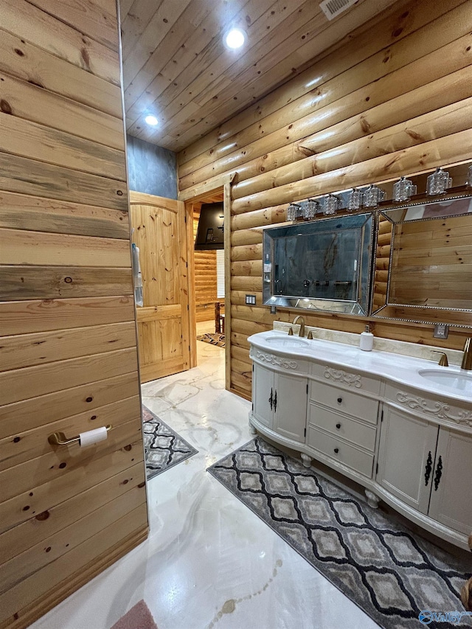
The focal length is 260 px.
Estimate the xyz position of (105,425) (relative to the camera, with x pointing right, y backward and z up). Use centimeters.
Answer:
(-63, -125, -54)

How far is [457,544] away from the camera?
4.27 feet

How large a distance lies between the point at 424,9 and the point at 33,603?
3685 millimetres

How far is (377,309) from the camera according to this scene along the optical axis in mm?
1905

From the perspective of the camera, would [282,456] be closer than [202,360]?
Yes

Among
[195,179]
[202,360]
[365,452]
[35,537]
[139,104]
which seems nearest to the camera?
[35,537]

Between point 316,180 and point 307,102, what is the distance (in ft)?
2.07

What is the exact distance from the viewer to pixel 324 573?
1.31 m

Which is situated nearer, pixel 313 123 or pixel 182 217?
pixel 313 123

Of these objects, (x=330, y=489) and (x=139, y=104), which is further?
(x=139, y=104)

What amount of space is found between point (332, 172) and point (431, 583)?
101 inches

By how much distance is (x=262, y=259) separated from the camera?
2648mm

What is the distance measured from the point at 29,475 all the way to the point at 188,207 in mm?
3387

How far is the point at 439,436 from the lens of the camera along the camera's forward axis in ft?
4.35

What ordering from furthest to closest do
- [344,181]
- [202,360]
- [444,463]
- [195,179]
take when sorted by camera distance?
[202,360]
[195,179]
[344,181]
[444,463]

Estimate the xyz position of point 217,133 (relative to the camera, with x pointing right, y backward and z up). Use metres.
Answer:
(-0.21, -2.95, 2.07)

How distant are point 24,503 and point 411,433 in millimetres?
1864

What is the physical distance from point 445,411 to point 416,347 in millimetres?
542

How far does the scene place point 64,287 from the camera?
1.08 m

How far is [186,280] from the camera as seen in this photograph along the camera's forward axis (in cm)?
381

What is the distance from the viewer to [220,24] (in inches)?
67.7

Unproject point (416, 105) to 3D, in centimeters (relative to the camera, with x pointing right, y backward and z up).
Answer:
(113, -162, 130)

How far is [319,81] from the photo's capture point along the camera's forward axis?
204 centimetres
